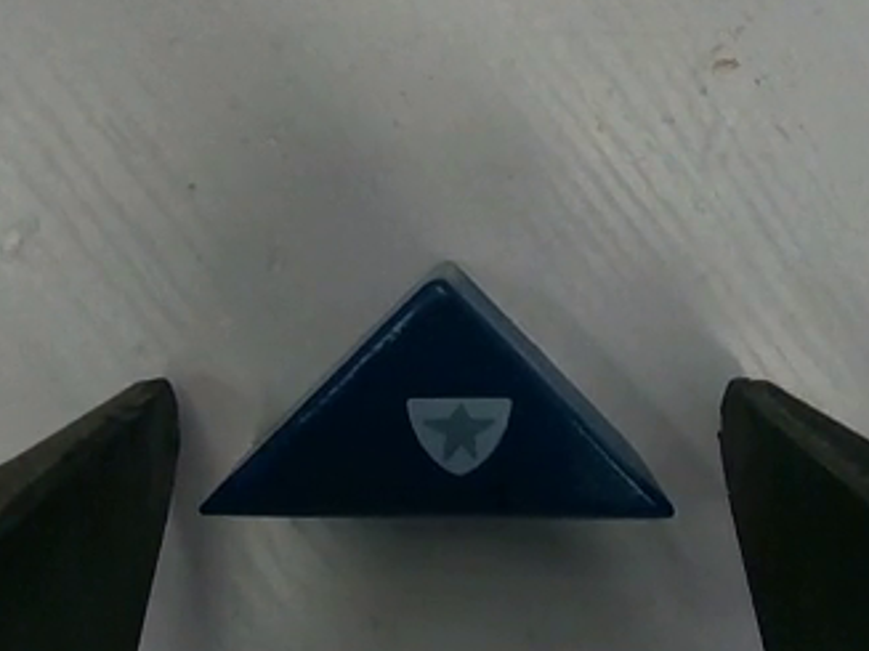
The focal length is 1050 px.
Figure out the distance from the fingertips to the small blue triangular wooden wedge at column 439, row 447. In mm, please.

28 millimetres

